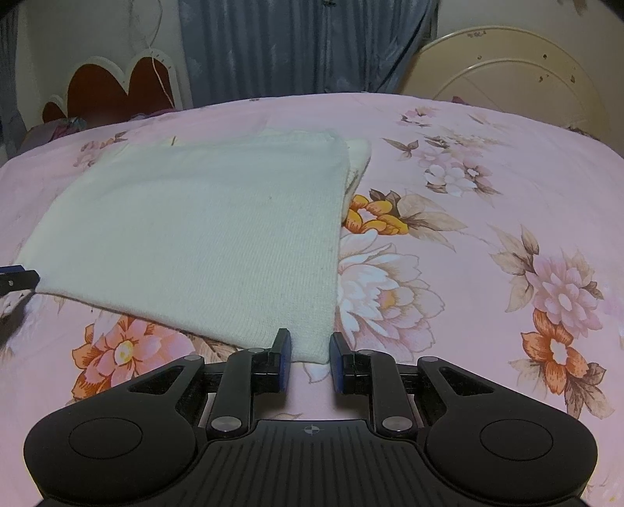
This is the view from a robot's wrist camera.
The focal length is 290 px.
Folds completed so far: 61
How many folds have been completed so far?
61 folds
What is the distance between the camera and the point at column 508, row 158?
12.3 inches
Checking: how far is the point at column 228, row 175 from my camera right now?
10.1 inches
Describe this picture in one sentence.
A black two-jawed gripper is over a bed with a pink floral sheet, where a pale cloth lies folded, with grey-blue curtains in the background.
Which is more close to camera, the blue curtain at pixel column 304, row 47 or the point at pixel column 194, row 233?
The point at pixel column 194, row 233
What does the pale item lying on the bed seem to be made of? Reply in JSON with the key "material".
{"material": "soft woven or knitted fabric"}
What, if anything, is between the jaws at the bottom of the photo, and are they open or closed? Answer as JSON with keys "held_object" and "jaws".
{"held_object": null, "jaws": "open"}
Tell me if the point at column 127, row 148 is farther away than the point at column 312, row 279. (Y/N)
Y
